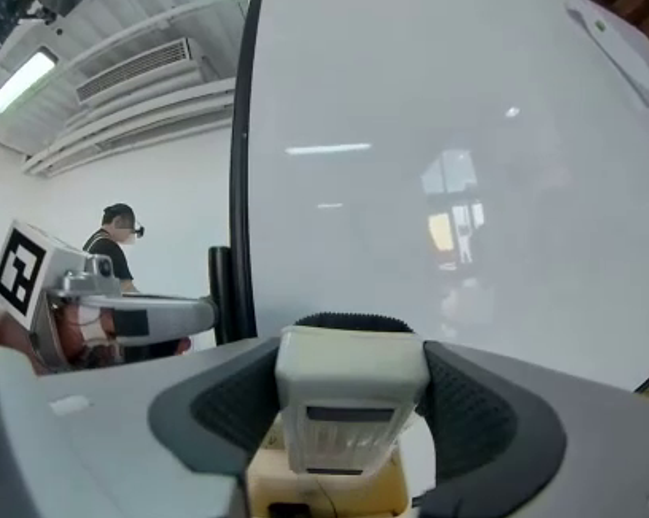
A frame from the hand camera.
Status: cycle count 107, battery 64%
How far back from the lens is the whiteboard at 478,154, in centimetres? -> 21.4 cm
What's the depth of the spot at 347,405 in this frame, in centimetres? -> 7.9 cm
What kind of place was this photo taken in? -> It's an indoor room with white walls, pipes overhead and a large glossy white panel.
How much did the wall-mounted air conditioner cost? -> I can't tell its price from a photo.
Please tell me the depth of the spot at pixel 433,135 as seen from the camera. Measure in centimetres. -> 21.8 cm
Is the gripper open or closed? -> Closed around a pale object.
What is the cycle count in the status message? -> 107 cycles
